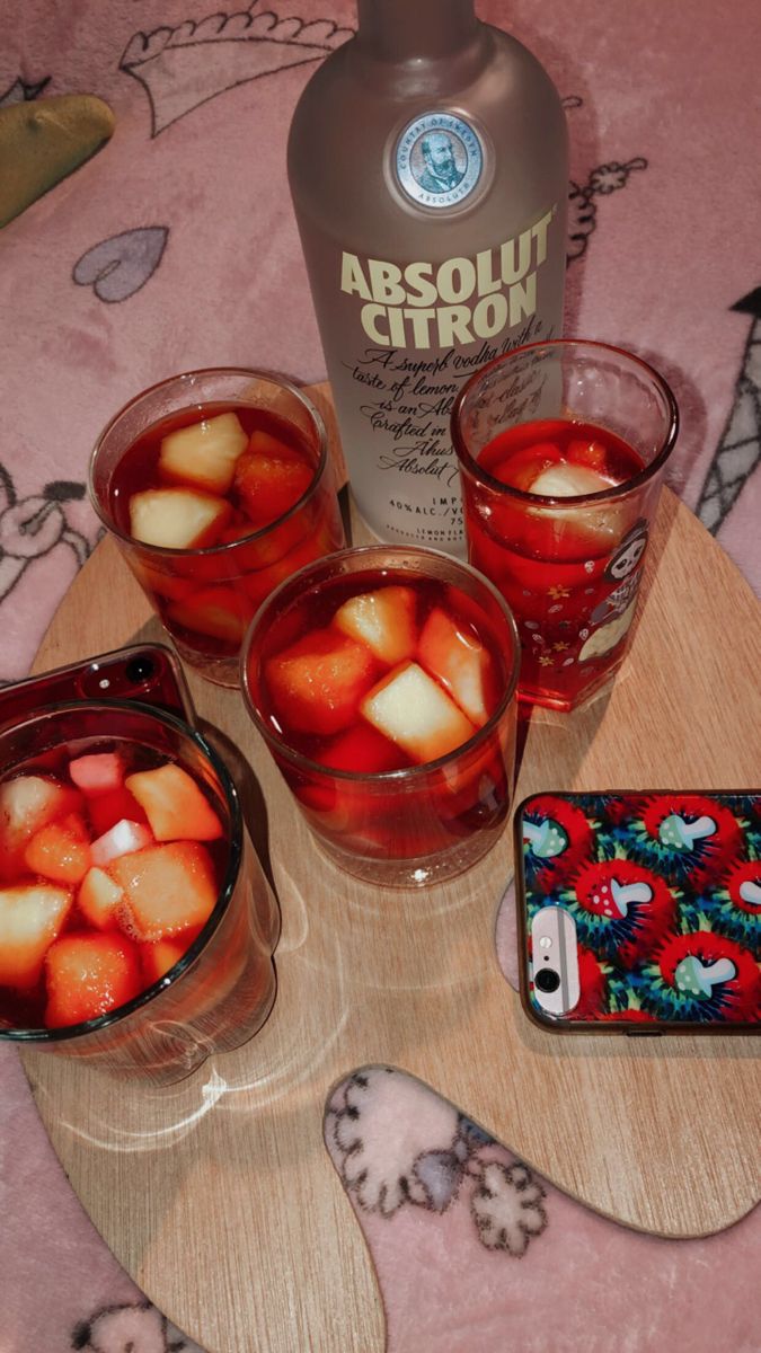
I'd like the distance from the camera to the bottle label seen at (x=439, y=160). 19.8 inches
What's the camera depth reading for the smartphone with patterned case seen at (x=639, y=909)? 20.9 inches
What's the depth of the red cocktail drink seen at (x=564, y=501) in this frame? 19.9 inches
Where along the depth axis is the watermelon chunk seen at (x=457, y=663), counting from the camera? 20.8 inches
